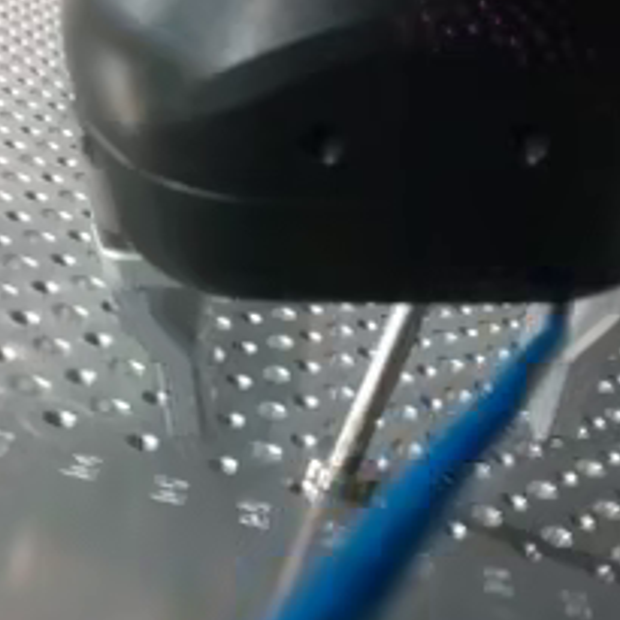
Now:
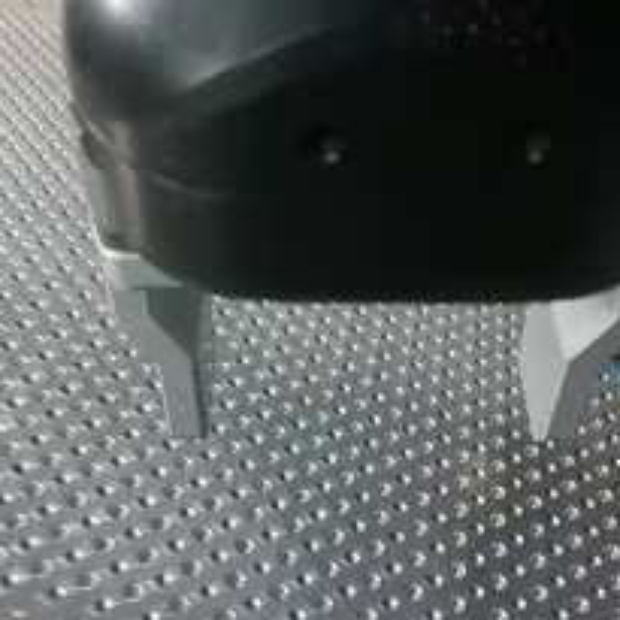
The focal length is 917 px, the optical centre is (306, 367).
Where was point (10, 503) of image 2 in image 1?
out of view
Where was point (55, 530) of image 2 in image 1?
out of view
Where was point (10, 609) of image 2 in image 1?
out of view
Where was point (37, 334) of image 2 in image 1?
out of view
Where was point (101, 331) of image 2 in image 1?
out of view
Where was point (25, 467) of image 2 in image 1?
out of view
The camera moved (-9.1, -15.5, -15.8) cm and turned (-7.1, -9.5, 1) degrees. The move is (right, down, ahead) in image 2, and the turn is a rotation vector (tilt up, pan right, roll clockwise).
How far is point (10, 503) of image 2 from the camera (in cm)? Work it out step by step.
Same point in image 1: out of view, so can't triangulate
Estimated depth ≈ 41.3 cm
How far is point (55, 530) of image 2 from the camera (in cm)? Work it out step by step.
Same point in image 1: out of view, so can't triangulate
Estimated depth ≈ 40.8 cm
